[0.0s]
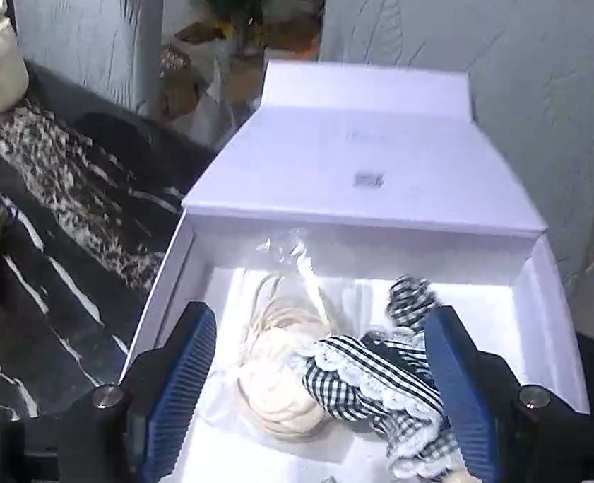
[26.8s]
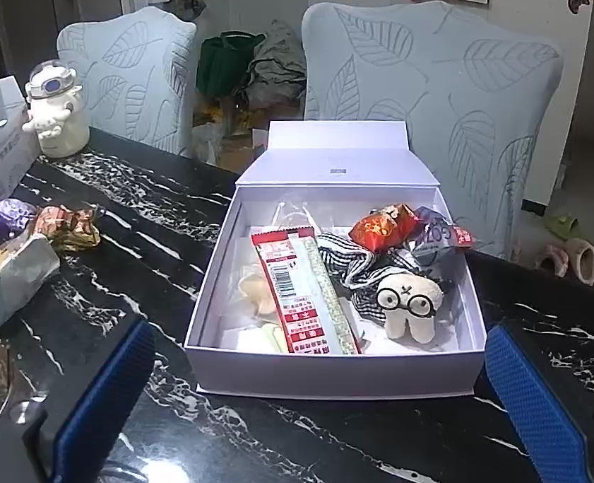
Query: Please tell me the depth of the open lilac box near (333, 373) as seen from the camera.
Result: About 304 millimeters.
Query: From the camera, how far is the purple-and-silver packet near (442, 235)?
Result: About 354 millimeters.
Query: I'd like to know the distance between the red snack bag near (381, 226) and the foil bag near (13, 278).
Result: About 371 millimeters.
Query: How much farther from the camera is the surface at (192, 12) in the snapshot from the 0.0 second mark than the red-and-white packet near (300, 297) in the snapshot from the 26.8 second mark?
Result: 1529 millimeters.
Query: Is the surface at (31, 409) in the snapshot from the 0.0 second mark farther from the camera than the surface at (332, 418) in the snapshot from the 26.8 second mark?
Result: No.
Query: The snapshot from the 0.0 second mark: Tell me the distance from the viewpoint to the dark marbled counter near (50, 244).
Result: About 318 millimeters.
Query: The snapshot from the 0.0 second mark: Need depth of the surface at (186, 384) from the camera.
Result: About 94 millimeters.
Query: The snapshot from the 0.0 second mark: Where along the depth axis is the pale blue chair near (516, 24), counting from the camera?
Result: About 379 millimeters.
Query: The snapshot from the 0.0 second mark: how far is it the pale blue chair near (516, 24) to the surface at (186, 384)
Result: About 466 millimeters.
